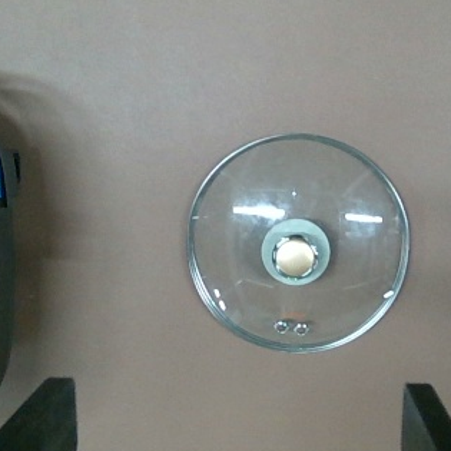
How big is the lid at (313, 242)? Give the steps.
Physical size ~ 23.9 cm
Edge pixels: (188, 242), (408, 242)
Size in the image = 408 - 188 = 220 px
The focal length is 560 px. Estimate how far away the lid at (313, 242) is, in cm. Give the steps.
Distance from the camera = focal length * physical size / size in the image = 560 * 23.9 / 220 = 60.8 cm
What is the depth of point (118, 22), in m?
0.593
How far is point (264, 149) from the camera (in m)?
0.597
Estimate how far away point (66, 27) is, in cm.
59.7
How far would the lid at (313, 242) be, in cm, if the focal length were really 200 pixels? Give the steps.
Distance from the camera = focal length * physical size / size in the image = 200 * 23.9 / 220 = 21.7 cm
